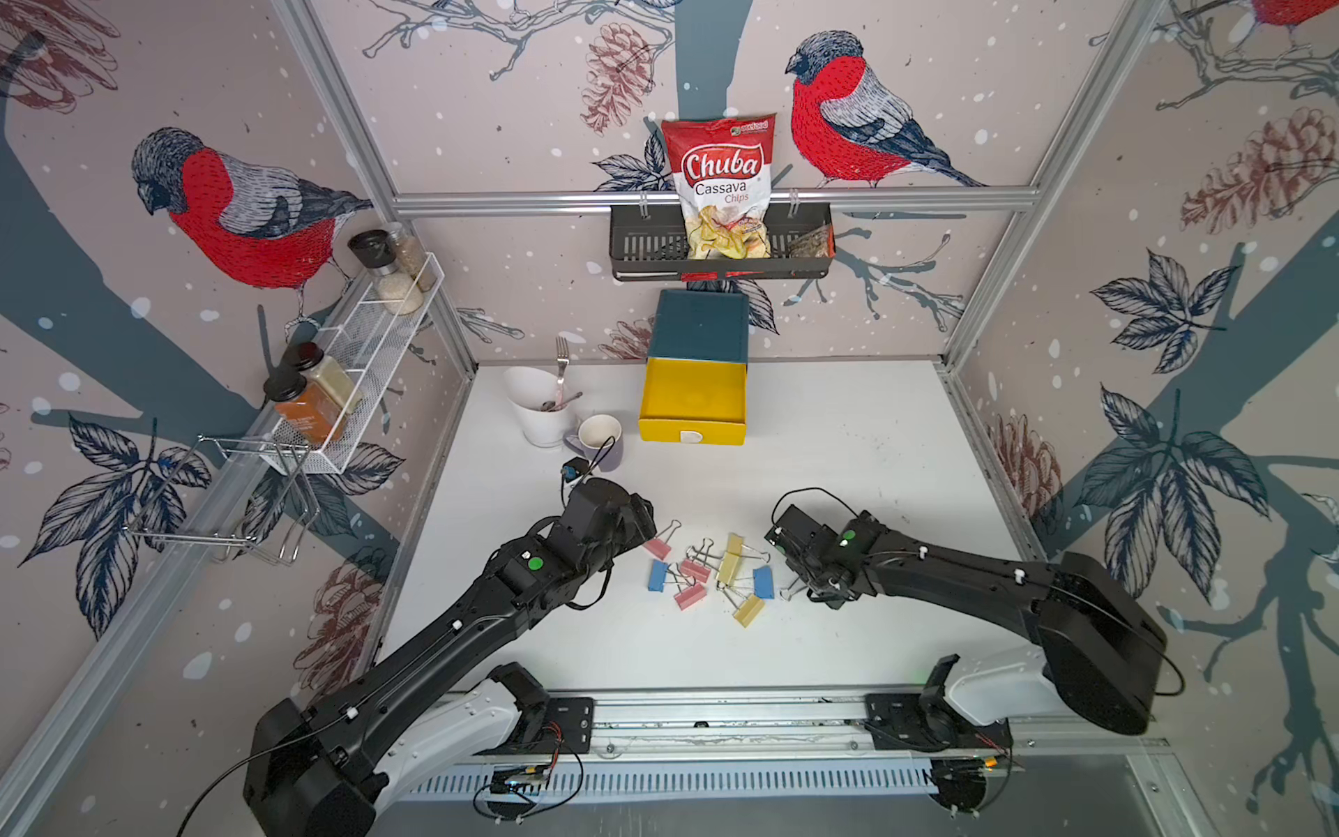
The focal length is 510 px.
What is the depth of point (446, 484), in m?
1.040
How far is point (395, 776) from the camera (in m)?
0.470
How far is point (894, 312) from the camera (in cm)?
120.3
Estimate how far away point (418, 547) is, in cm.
93.8
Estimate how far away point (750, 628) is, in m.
0.841
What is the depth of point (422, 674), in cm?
44.8
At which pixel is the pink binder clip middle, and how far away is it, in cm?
(696, 568), 90.0 cm
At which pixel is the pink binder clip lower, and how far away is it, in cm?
(684, 598), 86.2 cm
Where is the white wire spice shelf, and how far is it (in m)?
(375, 321), 0.865 m
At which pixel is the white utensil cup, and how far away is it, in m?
(532, 393), 1.053 m
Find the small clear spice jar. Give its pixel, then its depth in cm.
(413, 261), 86.9 cm
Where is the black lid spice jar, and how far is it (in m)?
(398, 292), 0.842 m
